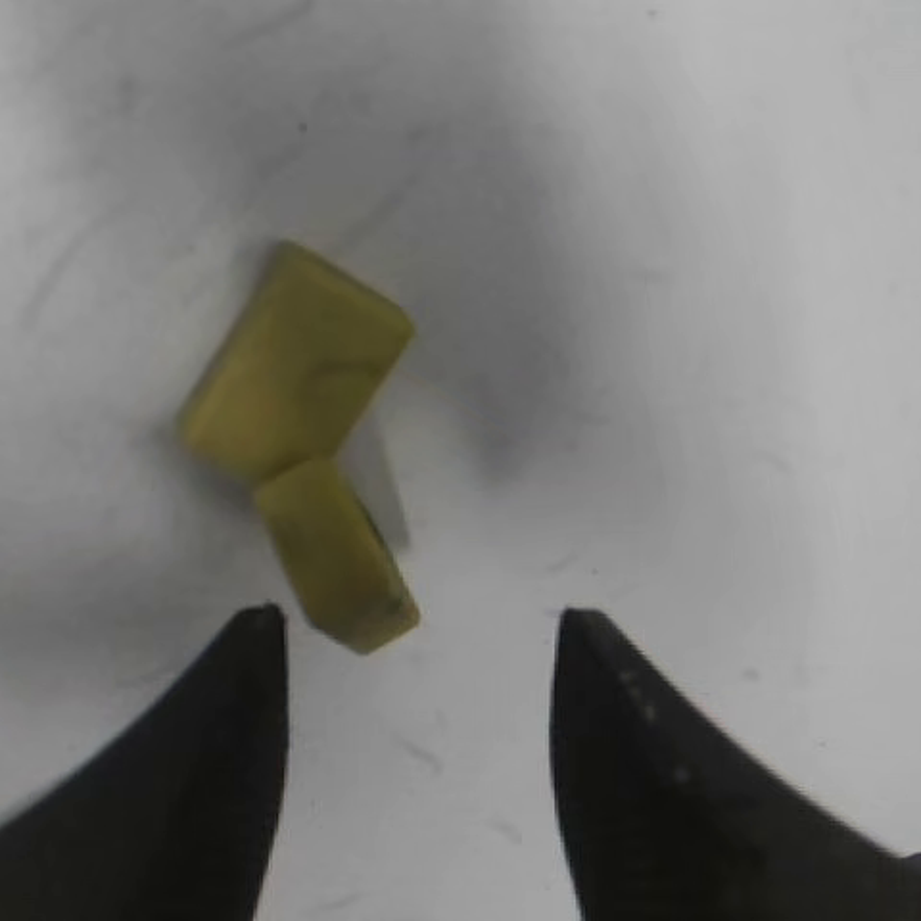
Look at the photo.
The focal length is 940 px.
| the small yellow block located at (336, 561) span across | 0.014 metres |
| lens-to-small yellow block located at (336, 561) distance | 0.128 metres |
